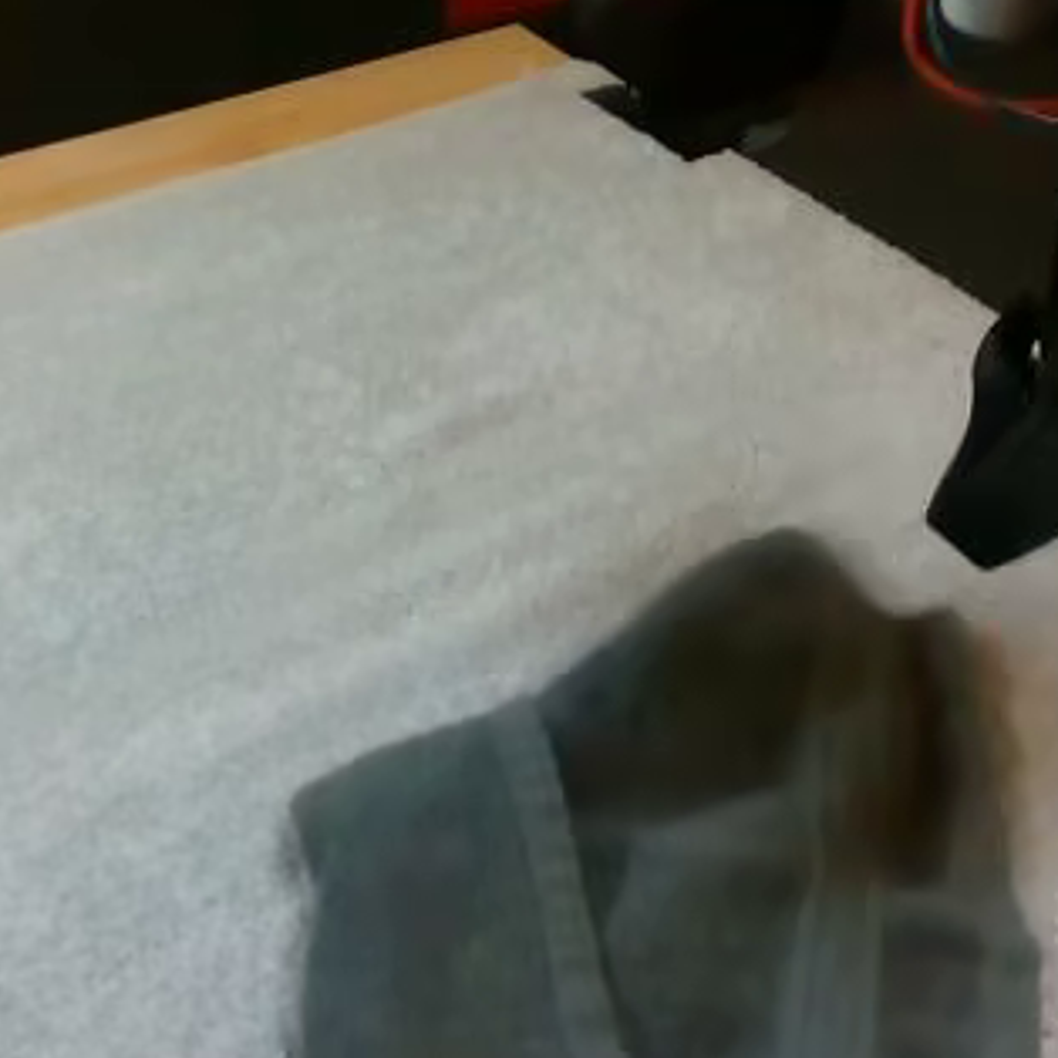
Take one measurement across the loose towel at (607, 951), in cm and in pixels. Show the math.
Real span ≈ 18.1 cm
Endpoints: (304, 951), (1036, 951)
Span in pixels = 1036 - 304 = 732 px
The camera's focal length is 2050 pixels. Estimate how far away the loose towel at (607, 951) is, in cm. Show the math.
Distance from the camera = focal length × real span / span in pixels = 2050 × 18.1 / 732 = 50.7 cm
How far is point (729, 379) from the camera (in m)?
0.683
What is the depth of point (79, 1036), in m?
0.446
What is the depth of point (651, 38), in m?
0.895
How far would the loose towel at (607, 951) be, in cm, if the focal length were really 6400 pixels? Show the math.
Distance from the camera = focal length × real span / span in pixels = 6400 × 18.1 / 732 = 158.3 cm
